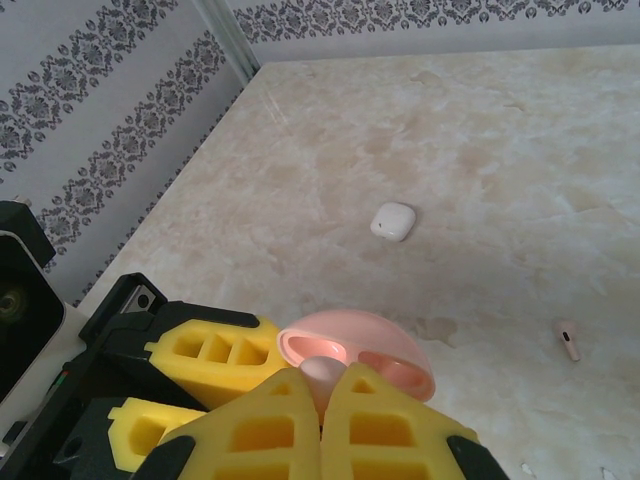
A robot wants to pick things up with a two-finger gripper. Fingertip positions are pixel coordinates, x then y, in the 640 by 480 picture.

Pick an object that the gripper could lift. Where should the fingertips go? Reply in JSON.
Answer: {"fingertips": [[545, 340], [590, 340]]}

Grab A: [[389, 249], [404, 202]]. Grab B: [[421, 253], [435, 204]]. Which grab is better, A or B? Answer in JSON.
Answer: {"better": "A", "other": "misses"}

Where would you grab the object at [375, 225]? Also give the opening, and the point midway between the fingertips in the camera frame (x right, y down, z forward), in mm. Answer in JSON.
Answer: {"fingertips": [[378, 255], [412, 197]], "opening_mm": 85, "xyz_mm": [88, -22, 454]}

